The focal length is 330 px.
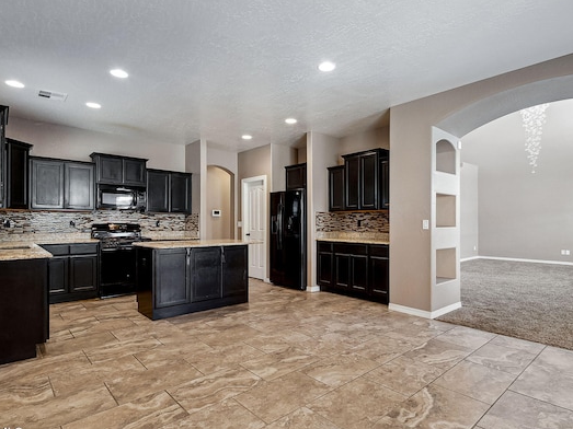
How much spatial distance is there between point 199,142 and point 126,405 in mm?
5344

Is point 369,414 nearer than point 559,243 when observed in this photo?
Yes

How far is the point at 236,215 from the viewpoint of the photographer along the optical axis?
7746 mm

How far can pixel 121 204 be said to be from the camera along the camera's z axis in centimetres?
608

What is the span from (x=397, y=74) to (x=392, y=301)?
2955 mm

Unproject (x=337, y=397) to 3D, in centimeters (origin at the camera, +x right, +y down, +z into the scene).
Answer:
(36, 128, 229)

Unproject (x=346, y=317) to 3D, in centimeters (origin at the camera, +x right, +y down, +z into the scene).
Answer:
(79, 134, 427)

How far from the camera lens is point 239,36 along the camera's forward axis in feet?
9.78

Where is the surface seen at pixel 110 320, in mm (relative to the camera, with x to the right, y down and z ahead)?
(-2210, 1332, 4242)

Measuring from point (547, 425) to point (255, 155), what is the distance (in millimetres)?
6394

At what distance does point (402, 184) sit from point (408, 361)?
246cm

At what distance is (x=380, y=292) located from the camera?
4.97 m

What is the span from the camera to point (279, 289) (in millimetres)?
6158

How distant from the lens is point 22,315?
119 inches

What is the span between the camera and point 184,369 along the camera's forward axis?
2.77 meters

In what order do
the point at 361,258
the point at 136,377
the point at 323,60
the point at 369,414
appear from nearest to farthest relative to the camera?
the point at 369,414 → the point at 136,377 → the point at 323,60 → the point at 361,258

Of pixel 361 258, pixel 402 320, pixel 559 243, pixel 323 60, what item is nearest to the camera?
pixel 323 60

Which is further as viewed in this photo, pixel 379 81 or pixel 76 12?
pixel 379 81

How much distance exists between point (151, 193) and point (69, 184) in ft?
4.30

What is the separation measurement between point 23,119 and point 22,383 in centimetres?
456

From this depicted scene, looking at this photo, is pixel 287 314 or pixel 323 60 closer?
pixel 323 60

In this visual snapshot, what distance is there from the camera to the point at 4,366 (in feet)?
9.53

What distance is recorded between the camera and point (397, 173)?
462 cm
